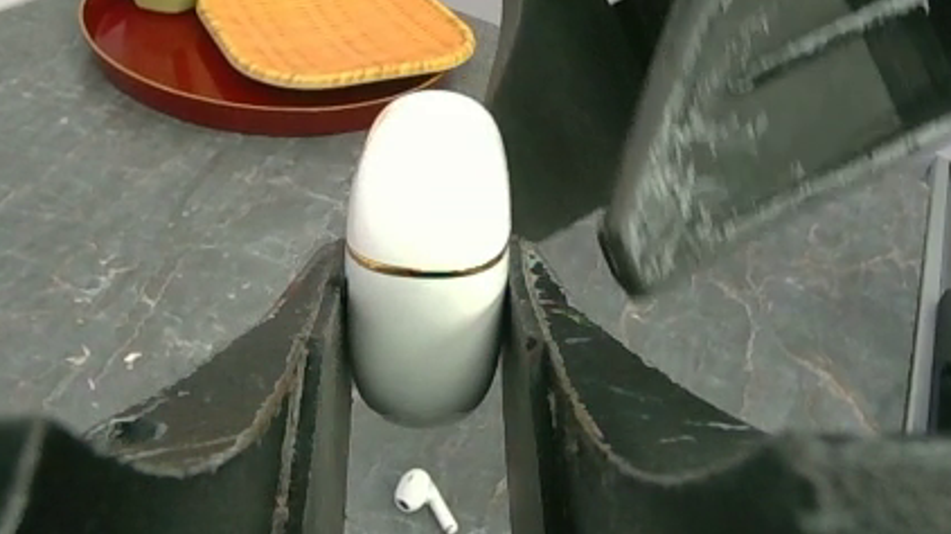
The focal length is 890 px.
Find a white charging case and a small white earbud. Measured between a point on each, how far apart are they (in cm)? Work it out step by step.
White charging case: pixel (427, 224), depth ~ 11.3 cm
Small white earbud: pixel (418, 490), depth ~ 38.5 cm
Gap in the image plane ~ 13.8 cm
Depth gap = 38.5 - 11.3 = 27.2 cm
Total distance = sqrt(gap in the image plane**2 + depth gap**2) = sqrt(13.8**2 + 27.2**2) = 30.5 cm
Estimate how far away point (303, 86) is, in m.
0.626
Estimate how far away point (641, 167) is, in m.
0.141
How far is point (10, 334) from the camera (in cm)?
43.2
